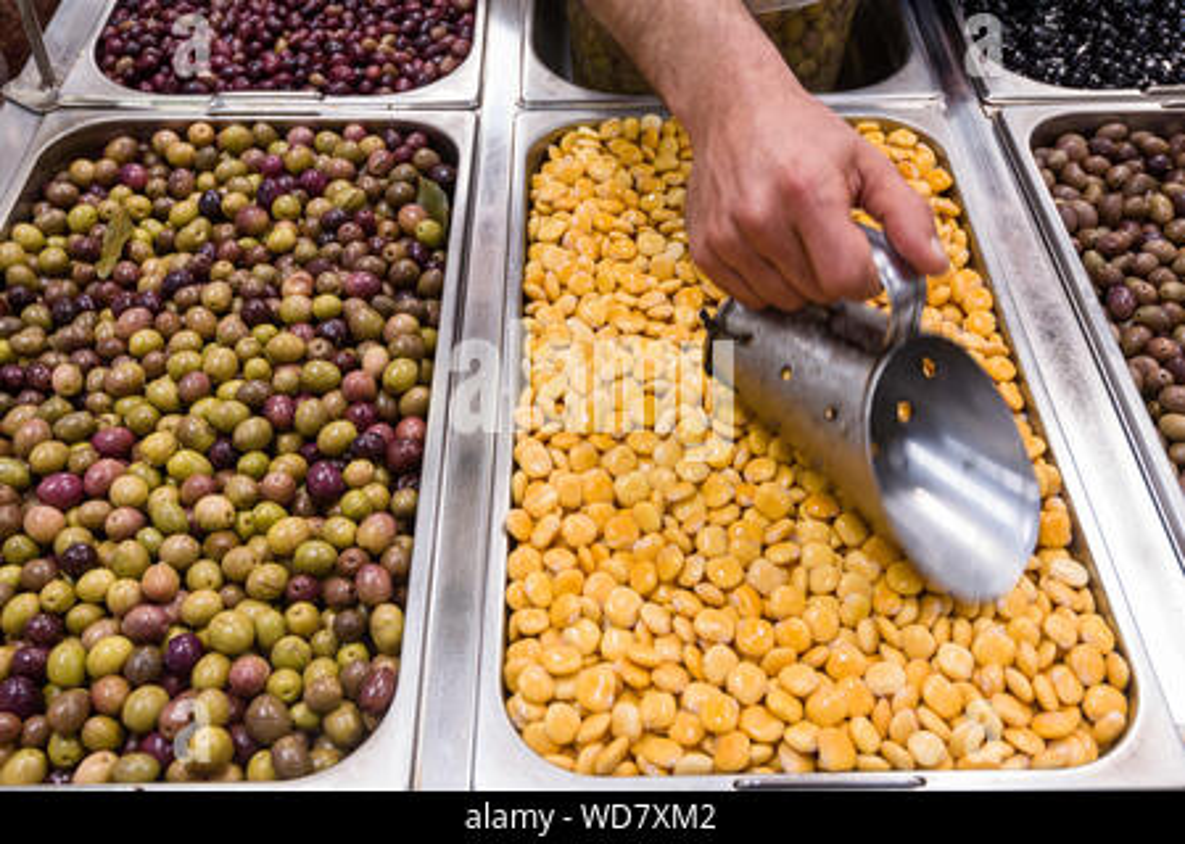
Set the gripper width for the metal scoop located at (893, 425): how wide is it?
93 mm
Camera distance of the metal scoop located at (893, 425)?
589 mm
